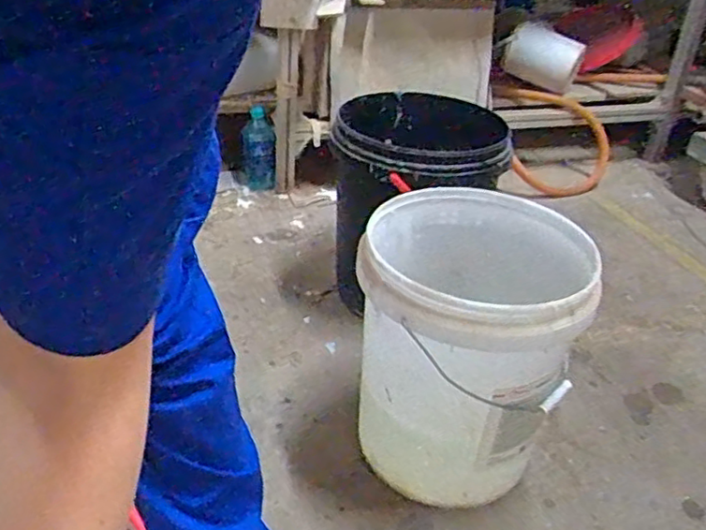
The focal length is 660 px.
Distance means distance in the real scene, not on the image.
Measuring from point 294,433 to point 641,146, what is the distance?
4.588ft

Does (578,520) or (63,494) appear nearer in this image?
(63,494)

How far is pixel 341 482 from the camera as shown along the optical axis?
3.150 ft

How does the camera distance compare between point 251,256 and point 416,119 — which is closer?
point 416,119

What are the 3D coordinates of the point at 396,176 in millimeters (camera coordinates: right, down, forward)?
(71, -145, 1073)

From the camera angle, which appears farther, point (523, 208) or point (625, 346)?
point (625, 346)

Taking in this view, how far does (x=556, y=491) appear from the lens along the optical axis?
37.22 inches

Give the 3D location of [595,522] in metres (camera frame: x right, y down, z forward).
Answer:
(0.335, 0.355, 0.906)

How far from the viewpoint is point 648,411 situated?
108.8 cm

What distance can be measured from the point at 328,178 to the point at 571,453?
36.15 inches

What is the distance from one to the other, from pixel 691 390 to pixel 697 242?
1.948 feet

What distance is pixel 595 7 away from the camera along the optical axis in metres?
2.232

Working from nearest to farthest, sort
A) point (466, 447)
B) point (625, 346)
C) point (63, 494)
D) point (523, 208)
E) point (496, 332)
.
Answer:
1. point (63, 494)
2. point (496, 332)
3. point (466, 447)
4. point (523, 208)
5. point (625, 346)

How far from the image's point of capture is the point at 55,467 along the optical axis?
0.279m

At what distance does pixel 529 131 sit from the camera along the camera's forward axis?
2.020 m

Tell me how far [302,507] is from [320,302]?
1.663ft

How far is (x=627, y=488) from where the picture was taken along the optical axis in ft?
3.157

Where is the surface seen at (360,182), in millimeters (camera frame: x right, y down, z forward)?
(12, -137, 1083)

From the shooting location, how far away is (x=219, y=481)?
2.181ft

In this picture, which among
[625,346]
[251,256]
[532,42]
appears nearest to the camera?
[625,346]

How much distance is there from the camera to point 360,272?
84.3 cm

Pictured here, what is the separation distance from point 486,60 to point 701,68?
529 mm

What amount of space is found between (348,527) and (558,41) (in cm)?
146.3
